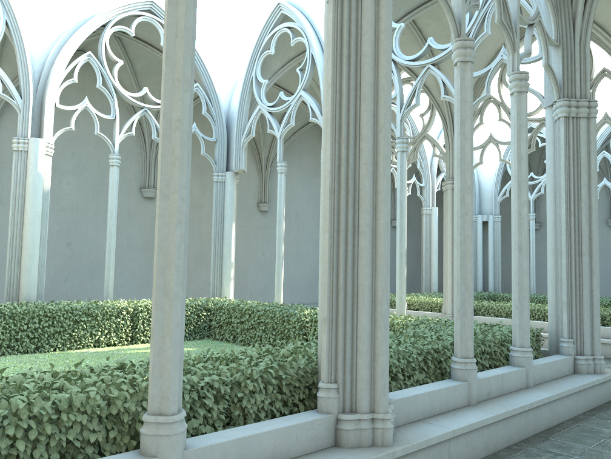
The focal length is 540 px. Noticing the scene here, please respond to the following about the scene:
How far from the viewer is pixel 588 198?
734cm

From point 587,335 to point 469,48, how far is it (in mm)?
4209

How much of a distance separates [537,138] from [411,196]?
6864 mm

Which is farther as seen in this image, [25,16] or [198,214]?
[198,214]

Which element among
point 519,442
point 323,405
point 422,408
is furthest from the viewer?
point 519,442

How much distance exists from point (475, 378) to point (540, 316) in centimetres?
829

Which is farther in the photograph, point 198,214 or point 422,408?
point 198,214

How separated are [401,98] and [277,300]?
16.6ft

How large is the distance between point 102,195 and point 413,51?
31.6ft

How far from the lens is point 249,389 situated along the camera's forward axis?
13.3 ft

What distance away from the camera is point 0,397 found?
3.05m

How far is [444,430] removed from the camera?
4.39m

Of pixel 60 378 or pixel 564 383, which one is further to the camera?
pixel 564 383

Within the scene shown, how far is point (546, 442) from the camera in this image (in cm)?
531

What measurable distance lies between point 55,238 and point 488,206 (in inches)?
654

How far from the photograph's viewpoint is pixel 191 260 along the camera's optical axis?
17730 millimetres

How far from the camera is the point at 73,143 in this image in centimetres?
1524

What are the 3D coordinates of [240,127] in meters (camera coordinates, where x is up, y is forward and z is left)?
(2.50, 13.21, 1.60)

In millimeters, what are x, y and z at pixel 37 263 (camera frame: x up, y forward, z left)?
(-644, 10293, 5139)

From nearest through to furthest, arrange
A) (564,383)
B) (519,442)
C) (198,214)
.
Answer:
(519,442) < (564,383) < (198,214)

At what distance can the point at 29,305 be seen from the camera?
374 inches

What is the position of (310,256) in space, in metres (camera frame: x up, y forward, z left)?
(-1.08, 21.52, -0.21)

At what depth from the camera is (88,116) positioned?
51.1 feet
